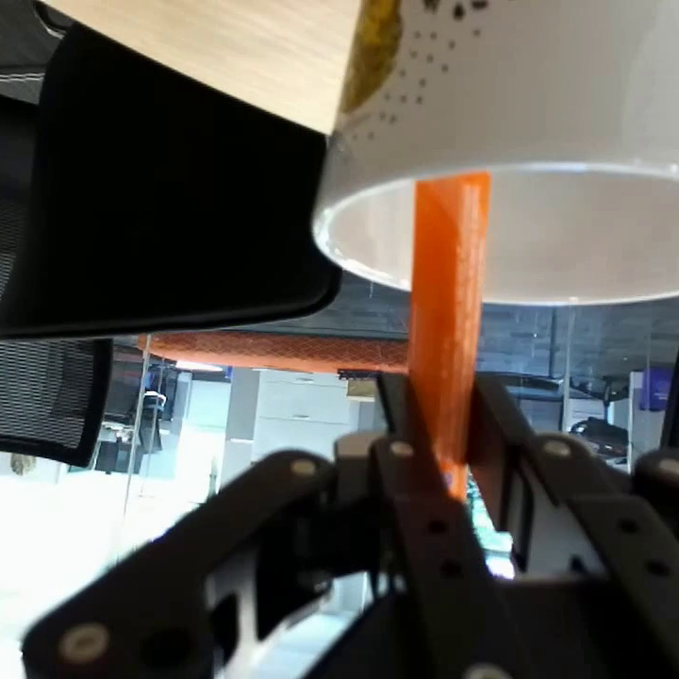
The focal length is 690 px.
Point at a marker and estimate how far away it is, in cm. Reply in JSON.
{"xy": [449, 291], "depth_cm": 14.4}
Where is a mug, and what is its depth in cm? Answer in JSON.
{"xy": [570, 113], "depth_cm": 10.4}
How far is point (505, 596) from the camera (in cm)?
9.2
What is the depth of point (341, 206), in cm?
13.0
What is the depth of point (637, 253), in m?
0.170
